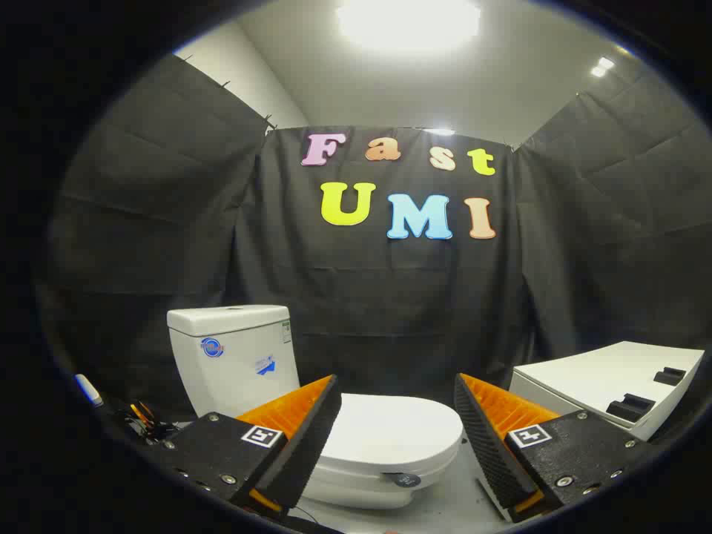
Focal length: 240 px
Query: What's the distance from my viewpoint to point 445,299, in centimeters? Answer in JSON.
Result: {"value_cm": 117.9}
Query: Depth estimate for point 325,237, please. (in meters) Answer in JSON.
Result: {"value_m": 1.287}
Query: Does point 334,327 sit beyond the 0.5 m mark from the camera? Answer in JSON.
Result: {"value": true}
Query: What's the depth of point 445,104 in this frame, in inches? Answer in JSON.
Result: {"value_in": 62.9}
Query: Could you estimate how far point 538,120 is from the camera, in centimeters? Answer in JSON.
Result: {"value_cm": 130.7}
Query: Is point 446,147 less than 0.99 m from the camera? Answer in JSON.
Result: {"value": false}
